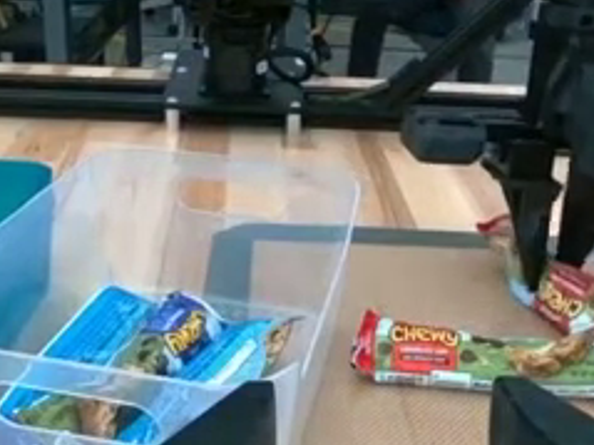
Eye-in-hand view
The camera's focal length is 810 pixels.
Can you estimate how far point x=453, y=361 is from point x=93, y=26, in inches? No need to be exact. 66
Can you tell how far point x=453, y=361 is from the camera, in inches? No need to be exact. 15
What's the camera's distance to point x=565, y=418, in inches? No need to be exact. 3
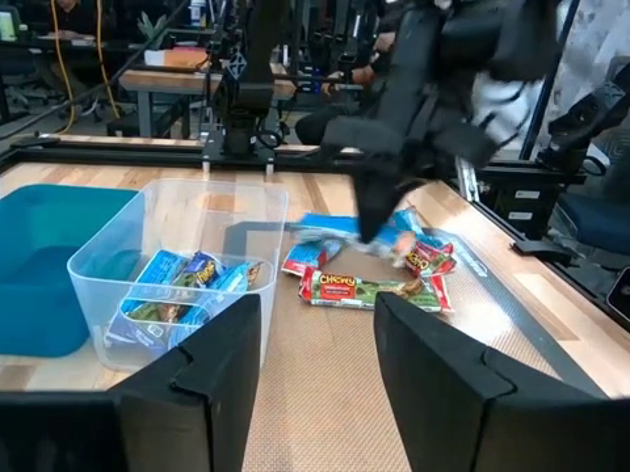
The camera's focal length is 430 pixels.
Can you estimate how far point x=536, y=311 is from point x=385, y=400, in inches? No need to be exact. 8
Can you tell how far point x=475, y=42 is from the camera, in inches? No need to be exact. 13
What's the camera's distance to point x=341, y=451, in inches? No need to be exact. 10
